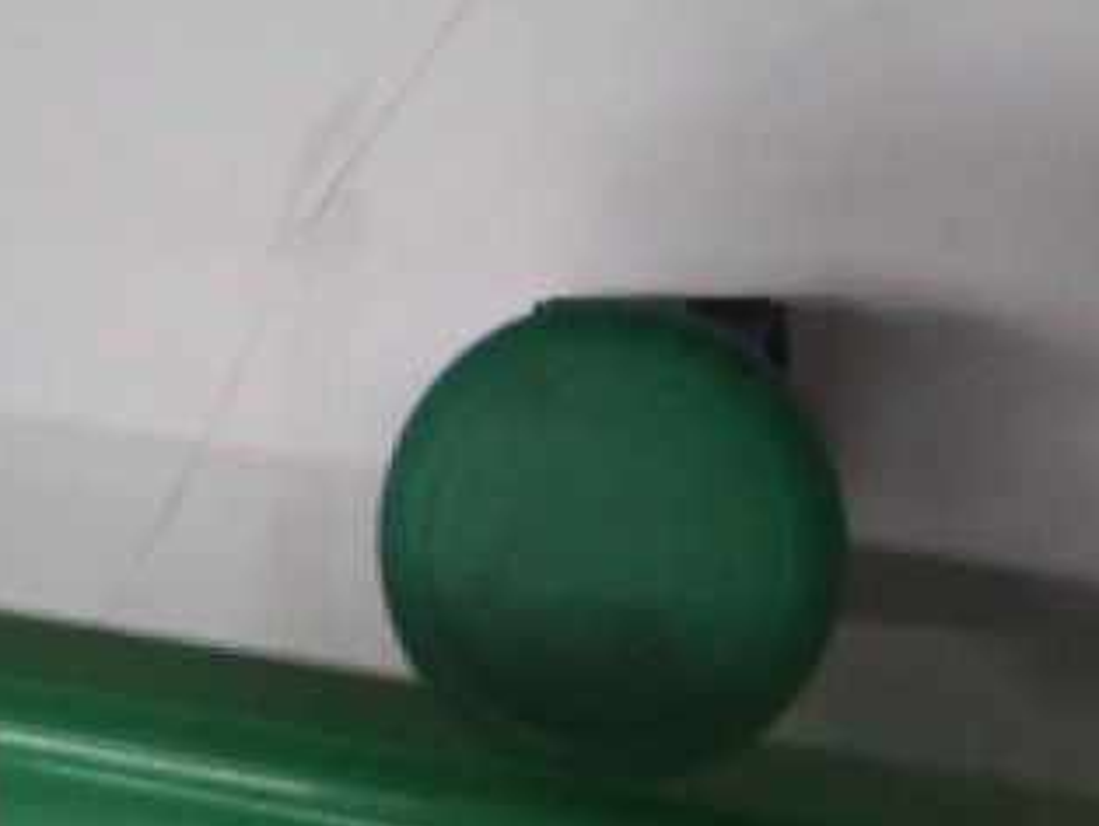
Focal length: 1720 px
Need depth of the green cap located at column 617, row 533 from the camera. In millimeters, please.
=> Roughly 142 mm.
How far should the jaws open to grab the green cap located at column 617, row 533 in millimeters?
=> Roughly 39 mm.
